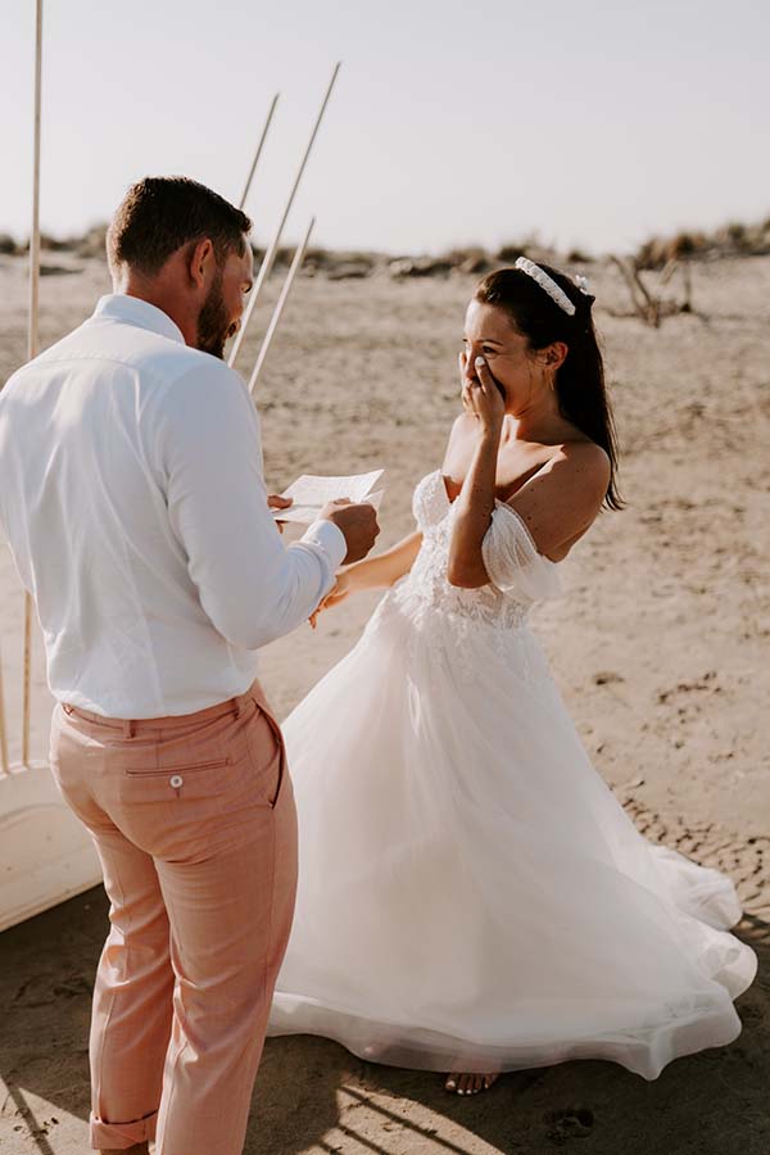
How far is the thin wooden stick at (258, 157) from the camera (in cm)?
325.2
